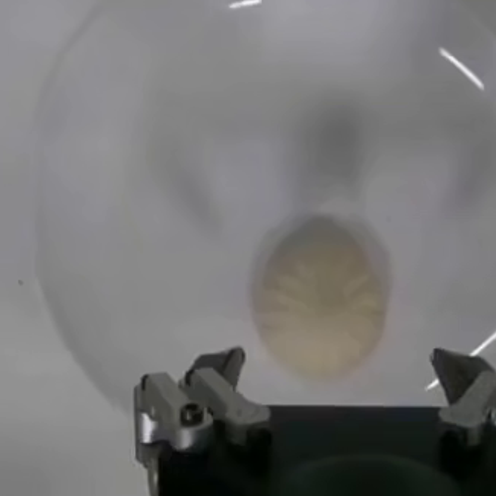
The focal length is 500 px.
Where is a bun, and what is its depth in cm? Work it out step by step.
Location: (321, 297)
Endpoints: (281, 364), (361, 240)
Span in the image = √((361 - 281)² + (364 - 240)²) = 148 px
Actual span ≈ 9.1 cm
Depth = focal length · actual span / span in the image = 500 · 9.1 / 148 = 30.7 cm
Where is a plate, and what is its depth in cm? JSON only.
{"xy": [128, 187], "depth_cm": 29.2}
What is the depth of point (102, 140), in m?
0.286
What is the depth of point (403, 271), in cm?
31.4
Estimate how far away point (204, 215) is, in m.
0.301
